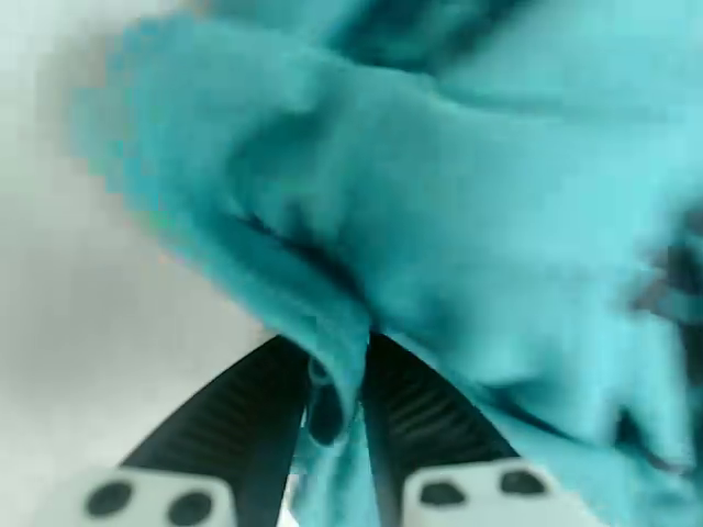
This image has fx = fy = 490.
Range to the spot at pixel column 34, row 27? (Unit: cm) Its depth is about 10.6 cm.
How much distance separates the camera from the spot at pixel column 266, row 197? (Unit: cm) I'd estimate 11.5 cm.
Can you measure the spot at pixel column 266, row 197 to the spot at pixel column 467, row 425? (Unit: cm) They're about 6.6 cm apart.
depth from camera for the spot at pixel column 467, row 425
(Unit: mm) Approximately 93 mm.
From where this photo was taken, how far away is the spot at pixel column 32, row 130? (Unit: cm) It's about 11.4 cm away.
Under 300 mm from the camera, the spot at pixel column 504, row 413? yes
